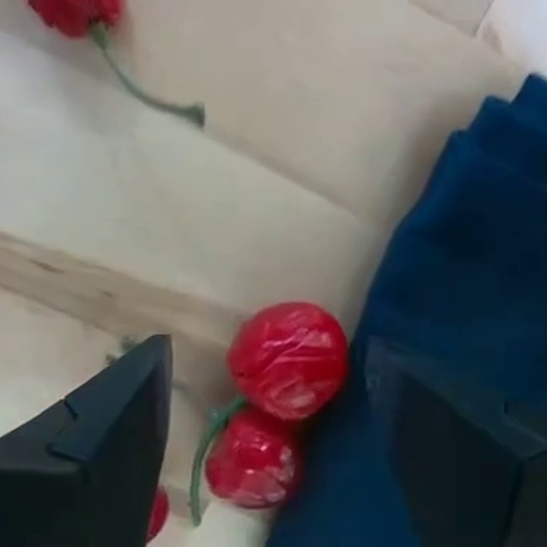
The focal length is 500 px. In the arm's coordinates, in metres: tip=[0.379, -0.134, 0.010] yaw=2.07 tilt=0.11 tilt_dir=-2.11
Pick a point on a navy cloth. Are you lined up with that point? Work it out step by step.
Navy cloth: pixel (541, 274)
Spot straight below the gripper: (282, 353)
Error right in the image ~ 0.058 m
Error up in the image ~ 0.017 m
Image right, in the arm's axes = (cos(yaw), sin(yaw)) = (cos(2.07), sin(2.07)) = (-0.479, 0.878)
Image up, in the arm's axes = (-sin(yaw), cos(yaw)) = (-0.878, -0.479)
Move = error right * image right + error up * image up = 0.058 * (-0.479, 0.878) + 0.017 * (-0.878, -0.479) = (-0.043, 0.043) m
Target = tip + move = (0.379, -0.134) + (-0.043, 0.043) = (0.336, -0.091) m
Length of the move = sqrt((-0.043)**2 + 0.043**2) = 0.061 m
Lined up (within 0.02 m)? 0.061 >= 0.02, so no
